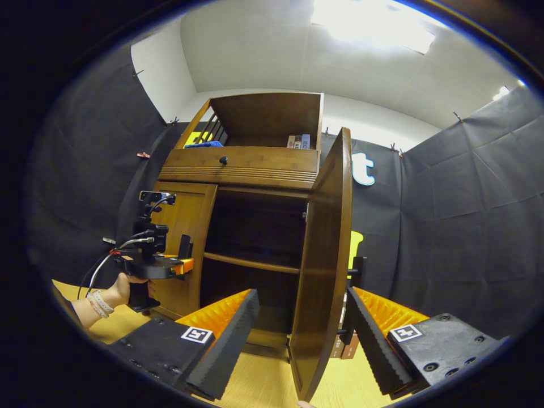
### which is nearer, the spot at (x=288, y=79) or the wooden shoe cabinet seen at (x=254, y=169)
wooden shoe cabinet seen at (x=254, y=169)

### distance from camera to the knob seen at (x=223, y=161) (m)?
0.565

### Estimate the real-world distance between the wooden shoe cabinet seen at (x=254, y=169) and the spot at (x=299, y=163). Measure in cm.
14.1

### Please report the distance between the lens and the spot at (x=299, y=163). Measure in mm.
537

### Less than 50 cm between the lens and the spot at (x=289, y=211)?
Nope.

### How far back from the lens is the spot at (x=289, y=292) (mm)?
800

